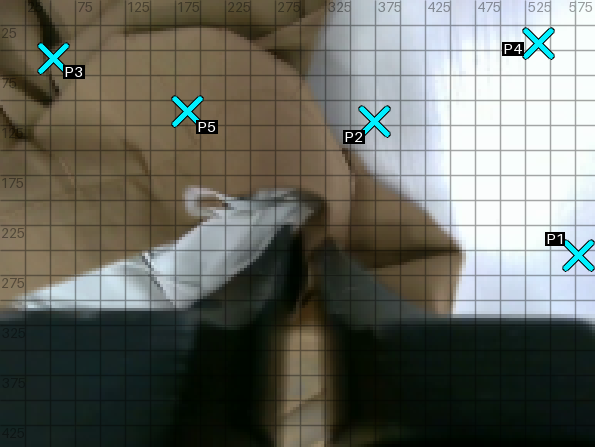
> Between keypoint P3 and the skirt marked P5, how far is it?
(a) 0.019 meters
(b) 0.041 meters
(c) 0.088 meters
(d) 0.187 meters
c
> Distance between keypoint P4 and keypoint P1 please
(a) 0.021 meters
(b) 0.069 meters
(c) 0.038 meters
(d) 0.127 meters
d
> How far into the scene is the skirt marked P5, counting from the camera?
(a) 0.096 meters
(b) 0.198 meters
b
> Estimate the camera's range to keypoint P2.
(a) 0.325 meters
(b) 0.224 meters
b
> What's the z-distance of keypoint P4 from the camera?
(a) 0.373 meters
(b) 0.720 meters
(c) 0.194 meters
c
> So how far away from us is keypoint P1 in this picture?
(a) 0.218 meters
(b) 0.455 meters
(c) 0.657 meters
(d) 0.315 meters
a
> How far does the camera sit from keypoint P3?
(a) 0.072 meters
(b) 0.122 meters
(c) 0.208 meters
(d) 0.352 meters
c
